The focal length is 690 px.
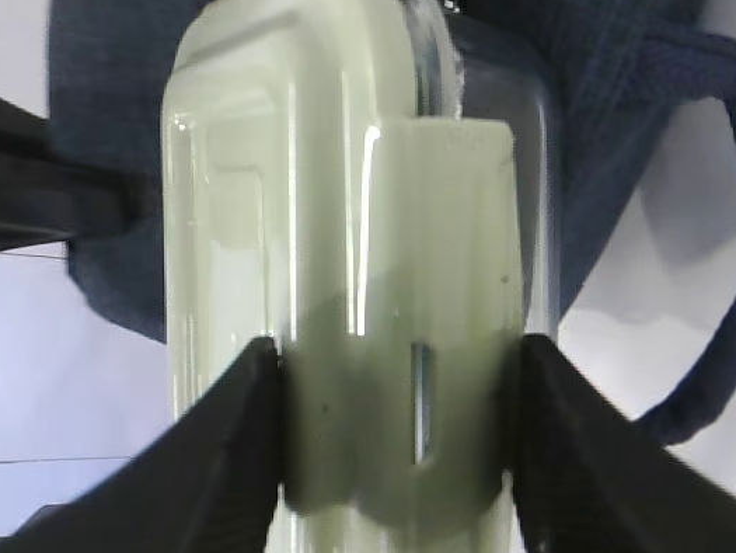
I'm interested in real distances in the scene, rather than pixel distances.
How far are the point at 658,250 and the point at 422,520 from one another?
21.2 cm

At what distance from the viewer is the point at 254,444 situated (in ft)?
0.31

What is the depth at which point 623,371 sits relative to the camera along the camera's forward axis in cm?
28.9

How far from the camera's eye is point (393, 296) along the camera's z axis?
0.305 feet

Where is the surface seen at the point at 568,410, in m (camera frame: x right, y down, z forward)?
(0.026, 0.017, 0.090)

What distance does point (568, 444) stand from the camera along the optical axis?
0.08 meters

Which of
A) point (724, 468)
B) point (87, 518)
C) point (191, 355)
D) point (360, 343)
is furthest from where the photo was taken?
point (724, 468)

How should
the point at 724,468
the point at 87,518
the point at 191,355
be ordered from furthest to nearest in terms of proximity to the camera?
the point at 724,468 → the point at 191,355 → the point at 87,518

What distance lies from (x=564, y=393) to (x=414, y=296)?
25 mm

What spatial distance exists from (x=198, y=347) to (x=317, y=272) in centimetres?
5.3

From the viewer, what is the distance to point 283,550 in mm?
112

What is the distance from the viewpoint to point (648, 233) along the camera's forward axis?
27.8 cm

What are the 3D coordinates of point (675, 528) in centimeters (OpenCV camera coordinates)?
(2.9, 2.4, 6.6)

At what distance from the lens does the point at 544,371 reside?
3.96 inches

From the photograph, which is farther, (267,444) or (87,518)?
(267,444)

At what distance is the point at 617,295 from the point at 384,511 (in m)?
0.22

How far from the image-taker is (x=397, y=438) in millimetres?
95

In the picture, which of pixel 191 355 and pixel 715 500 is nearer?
pixel 715 500

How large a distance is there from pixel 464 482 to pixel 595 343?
224 millimetres

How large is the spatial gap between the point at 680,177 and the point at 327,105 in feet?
0.69

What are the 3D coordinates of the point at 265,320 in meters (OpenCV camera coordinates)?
(-0.016, 0.007, 0.111)

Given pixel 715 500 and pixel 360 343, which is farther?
pixel 360 343

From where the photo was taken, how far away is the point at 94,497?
0.07 meters
